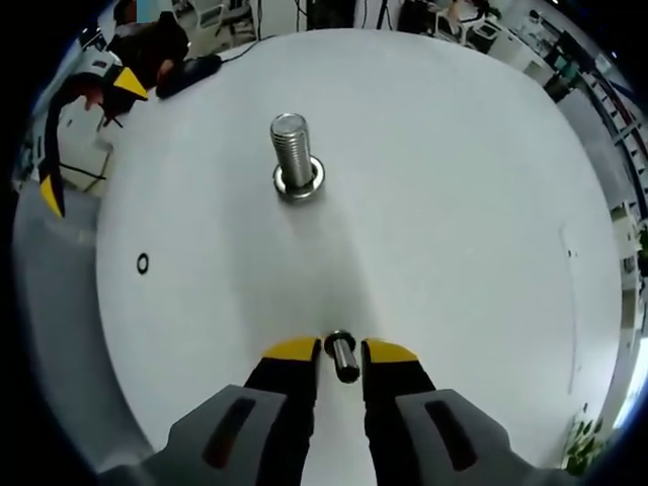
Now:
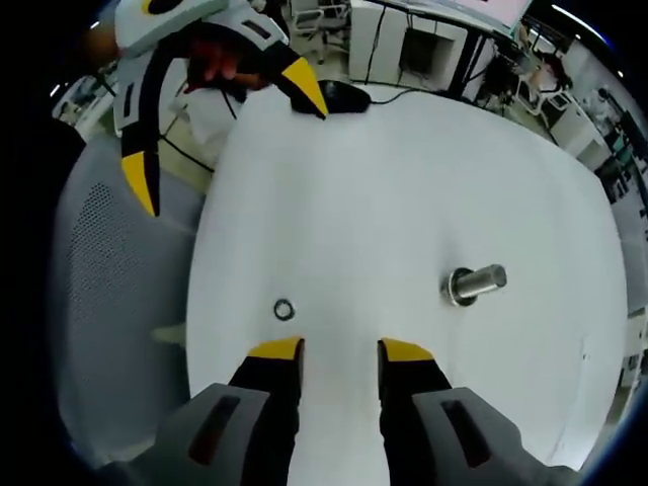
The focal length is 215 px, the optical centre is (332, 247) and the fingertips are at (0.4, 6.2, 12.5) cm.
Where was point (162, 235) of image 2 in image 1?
[72, 242]
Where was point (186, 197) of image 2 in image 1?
[85, 203]
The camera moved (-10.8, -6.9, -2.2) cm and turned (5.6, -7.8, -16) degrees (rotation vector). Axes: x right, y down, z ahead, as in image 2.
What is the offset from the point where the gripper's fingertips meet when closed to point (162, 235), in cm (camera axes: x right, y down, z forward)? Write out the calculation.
In image 1: (72, 242)
Lens distortion: too large to triangulate
Estimated depth ~ 17.4 cm
Right of the camera ~ -17.8 cm
Down from the camera ~ -1.3 cm
Offset = (right, down, depth) - fingertips = (-17.8, -1.3, 17.4) - (0.4, 6.2, 12.5) = (-18.2, -7.5, 4.9) cm
If I closed now, would that point be between the fingertips? no
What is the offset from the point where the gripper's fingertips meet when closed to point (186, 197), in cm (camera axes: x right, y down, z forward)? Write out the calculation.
In image 1: (85, 203)
Lens distortion: too large to triangulate
Estimated depth ~ 20.2 cm
Right of the camera ~ -16.8 cm
Down from the camera ~ -5.7 cm
Offset = (right, down, depth) - fingertips = (-16.8, -5.7, 20.2) - (0.4, 6.2, 12.5) = (-17.2, -11.9, 7.7) cm
If I closed now, would that point be between the fingertips? no
